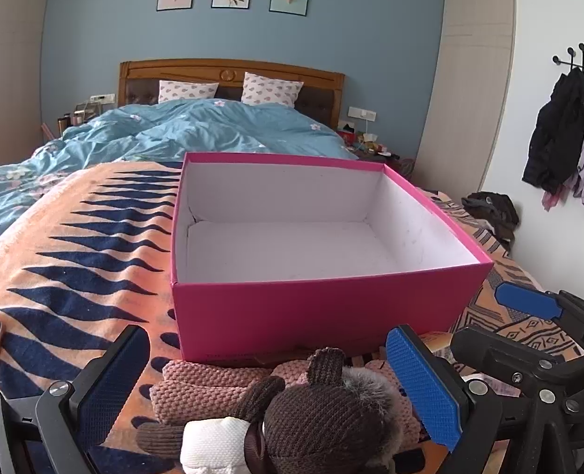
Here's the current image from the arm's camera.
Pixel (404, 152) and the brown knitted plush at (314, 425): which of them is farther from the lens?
I'd go with pixel (404, 152).
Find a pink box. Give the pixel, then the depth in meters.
(314, 313), 0.2 metres
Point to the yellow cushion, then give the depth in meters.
No yellow cushion in view, so I can't say.
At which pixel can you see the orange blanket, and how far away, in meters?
(47, 252), 0.3 metres
